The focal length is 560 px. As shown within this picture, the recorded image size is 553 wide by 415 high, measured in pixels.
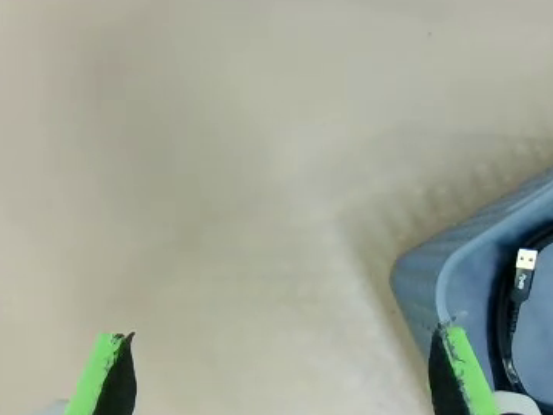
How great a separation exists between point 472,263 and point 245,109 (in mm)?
180

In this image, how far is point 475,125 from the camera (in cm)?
35.9

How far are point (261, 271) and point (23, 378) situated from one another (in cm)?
17.8

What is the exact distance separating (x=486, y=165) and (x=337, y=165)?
103 mm

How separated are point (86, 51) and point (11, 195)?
10.9cm

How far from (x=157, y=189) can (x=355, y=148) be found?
129mm

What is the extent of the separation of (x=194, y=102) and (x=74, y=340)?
174 mm

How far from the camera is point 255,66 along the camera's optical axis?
1.158ft

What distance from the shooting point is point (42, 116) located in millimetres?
345

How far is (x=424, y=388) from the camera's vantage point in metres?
0.352

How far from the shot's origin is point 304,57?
35.5cm

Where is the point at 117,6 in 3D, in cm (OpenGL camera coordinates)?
(-10.8, 13.5, -35.0)

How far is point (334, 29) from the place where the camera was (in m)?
0.357

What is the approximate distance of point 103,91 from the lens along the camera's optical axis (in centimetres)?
34.8

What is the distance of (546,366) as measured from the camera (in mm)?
354

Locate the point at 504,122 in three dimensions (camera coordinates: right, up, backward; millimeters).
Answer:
(158, 58, -360)

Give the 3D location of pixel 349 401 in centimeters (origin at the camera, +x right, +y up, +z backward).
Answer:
(4.8, -12.7, -34.8)

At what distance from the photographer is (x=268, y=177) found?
0.351 metres
